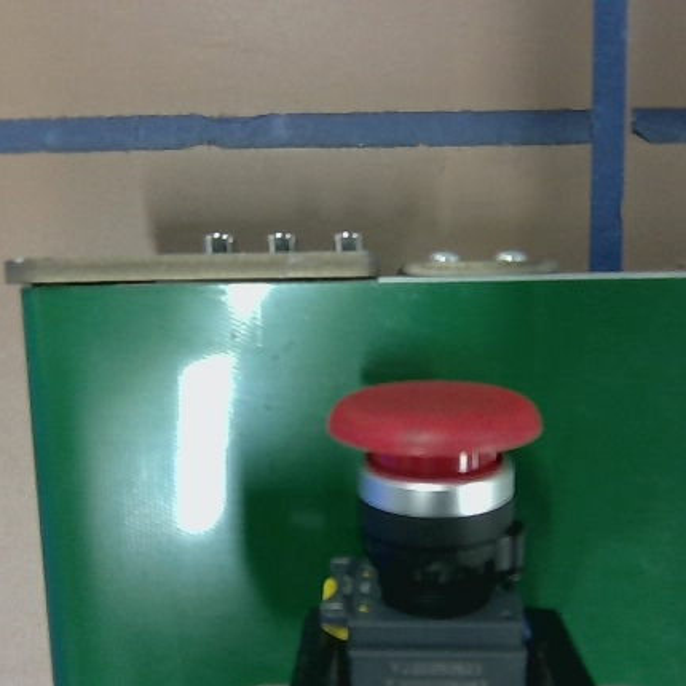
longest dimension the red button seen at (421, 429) 1.6 inches
